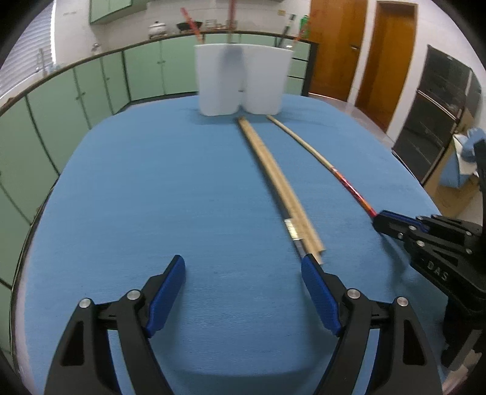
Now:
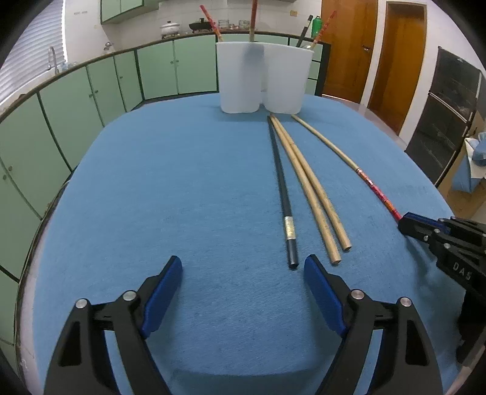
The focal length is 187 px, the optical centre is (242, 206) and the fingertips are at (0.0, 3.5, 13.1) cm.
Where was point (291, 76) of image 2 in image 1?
[270, 76]
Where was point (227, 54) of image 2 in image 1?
[206, 56]
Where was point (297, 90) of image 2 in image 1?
[275, 90]
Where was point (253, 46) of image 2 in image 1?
[231, 48]
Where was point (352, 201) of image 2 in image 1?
[326, 201]
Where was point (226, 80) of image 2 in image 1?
[204, 82]
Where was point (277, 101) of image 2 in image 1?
[255, 102]
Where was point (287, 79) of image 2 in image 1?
[265, 79]
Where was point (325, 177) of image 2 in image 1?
[299, 178]
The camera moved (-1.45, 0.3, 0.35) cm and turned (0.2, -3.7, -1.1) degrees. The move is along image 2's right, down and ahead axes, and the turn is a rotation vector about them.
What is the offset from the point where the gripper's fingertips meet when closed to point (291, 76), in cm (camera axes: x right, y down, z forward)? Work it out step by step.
In image 1: (270, 76)
Lens distortion: too large to triangulate
Depth ≈ 22.9 cm
Right of the camera ≈ 7.6 cm
Down from the camera ≈ -20.1 cm
From the fingertips = (right, down, depth) − fingertips = (7.6, -20.1, 22.9) − (0.0, 3.5, 13.1) = (7.6, -23.6, 9.8) cm
Would closing now pinch that exact spot? no
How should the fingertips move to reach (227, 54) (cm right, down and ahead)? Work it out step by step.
In image 1: (206, 56)
Lens distortion: too large to triangulate
Depth ≈ 19.5 cm
Right of the camera ≈ -2.1 cm
Down from the camera ≈ -21.2 cm
From the fingertips = (right, down, depth) − fingertips = (-2.1, -21.2, 19.5) − (0.0, 3.5, 13.1) = (-2.1, -24.7, 6.4) cm
Would closing now pinch that exact spot? no
